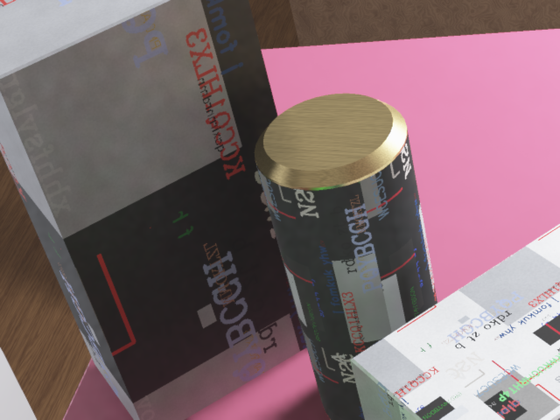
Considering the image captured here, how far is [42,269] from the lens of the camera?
2.168m

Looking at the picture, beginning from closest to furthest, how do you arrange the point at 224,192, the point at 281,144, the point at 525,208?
the point at 281,144 < the point at 224,192 < the point at 525,208

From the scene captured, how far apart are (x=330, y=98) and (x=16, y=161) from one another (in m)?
0.118

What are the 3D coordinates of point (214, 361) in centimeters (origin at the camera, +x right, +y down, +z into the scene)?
(-2.7, 6.3, 47.7)

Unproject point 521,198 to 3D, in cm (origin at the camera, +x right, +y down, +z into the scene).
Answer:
(11.6, -0.6, 55.2)

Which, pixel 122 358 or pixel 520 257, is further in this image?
pixel 122 358

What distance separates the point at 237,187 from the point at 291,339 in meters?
0.086

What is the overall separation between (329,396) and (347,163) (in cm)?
11.5

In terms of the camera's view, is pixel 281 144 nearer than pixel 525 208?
Yes

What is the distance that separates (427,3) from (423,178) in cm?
78.4

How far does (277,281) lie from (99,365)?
94mm

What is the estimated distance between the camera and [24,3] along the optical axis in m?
0.411

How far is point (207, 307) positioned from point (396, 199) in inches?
4.36

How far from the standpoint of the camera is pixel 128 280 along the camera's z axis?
0.435 metres

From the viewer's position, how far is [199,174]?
430 mm

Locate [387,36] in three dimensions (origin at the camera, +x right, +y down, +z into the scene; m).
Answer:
(0.127, -0.207, 1.365)

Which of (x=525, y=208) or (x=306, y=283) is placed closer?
(x=306, y=283)

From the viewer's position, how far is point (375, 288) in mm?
400

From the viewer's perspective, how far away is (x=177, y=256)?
44.2cm

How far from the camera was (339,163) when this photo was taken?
374 millimetres

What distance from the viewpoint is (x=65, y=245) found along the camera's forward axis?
1.361ft

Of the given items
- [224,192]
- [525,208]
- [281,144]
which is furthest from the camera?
[525,208]

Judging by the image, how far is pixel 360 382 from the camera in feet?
1.258
